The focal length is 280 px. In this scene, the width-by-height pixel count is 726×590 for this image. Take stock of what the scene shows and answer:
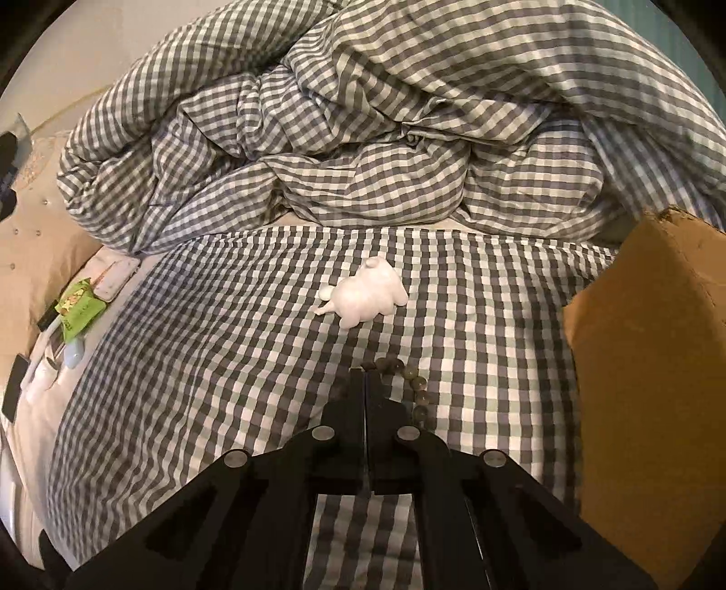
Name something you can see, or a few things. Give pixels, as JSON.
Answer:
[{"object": "bead string", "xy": [421, 384]}, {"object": "cardboard box", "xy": [644, 354]}]

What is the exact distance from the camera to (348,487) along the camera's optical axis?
6.6cm

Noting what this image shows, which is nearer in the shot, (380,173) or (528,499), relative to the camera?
(528,499)

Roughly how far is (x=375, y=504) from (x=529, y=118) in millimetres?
381

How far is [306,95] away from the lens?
0.27 metres

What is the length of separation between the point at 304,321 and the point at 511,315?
0.20 m

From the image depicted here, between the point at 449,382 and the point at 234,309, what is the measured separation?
0.23 metres

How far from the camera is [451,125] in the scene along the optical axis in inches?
9.40

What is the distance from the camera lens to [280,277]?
1.012 ft

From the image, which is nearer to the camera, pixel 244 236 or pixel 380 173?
pixel 380 173

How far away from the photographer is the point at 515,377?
0.20 m

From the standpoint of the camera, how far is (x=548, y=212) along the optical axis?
26.0cm

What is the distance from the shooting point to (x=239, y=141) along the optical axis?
0.33 m

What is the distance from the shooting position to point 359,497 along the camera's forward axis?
15.5cm

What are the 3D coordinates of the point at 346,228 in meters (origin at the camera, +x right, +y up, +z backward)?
(-0.021, 0.098, -0.352)

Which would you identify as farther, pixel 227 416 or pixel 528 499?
pixel 227 416

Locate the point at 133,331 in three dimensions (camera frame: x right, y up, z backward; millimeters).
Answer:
(-303, -36, -277)

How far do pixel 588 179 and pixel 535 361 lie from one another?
0.690ft
